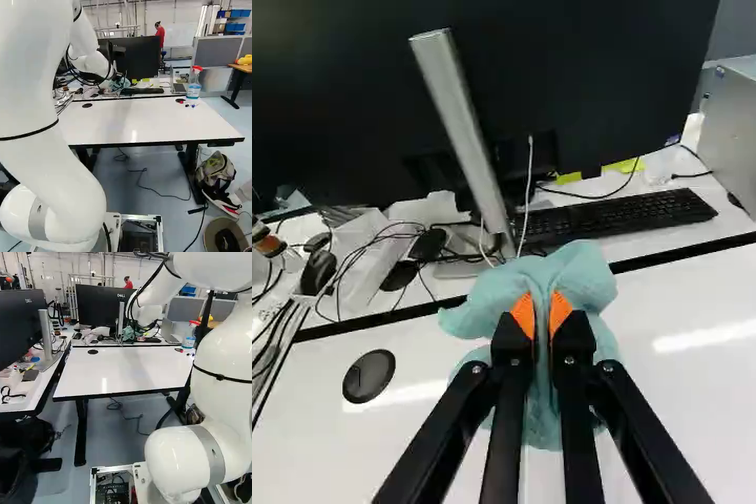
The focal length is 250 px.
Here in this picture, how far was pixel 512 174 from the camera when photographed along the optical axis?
0.502 metres

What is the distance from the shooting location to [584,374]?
11.6 cm

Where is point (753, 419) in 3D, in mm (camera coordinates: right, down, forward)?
(309, 210, 259)

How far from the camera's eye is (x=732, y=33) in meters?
1.449

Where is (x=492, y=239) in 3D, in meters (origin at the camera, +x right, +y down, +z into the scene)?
(-0.019, -0.025, 0.498)

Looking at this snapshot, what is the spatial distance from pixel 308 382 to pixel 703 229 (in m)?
0.797

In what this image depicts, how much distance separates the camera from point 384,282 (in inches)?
22.91

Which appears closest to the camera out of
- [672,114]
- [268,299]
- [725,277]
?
[725,277]

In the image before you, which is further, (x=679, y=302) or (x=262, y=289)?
(x=262, y=289)

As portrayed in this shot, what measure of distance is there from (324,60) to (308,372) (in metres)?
0.486

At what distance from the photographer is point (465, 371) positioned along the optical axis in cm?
12.4

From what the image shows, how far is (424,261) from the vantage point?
59.4cm

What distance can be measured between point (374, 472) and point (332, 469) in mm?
64

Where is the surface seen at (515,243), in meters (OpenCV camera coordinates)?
(0.024, -0.015, 0.526)

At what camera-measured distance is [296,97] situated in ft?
1.306

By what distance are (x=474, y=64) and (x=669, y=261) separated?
0.465 m

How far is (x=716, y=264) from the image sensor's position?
0.421m

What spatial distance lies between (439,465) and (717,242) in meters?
0.593

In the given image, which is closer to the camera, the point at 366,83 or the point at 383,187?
the point at 366,83

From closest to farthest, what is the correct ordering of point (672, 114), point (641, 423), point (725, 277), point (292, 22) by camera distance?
point (641, 423) → point (292, 22) → point (725, 277) → point (672, 114)

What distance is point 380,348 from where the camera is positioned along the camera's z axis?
1.551 ft

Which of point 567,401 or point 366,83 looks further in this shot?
point 366,83

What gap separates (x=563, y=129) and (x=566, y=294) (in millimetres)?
359
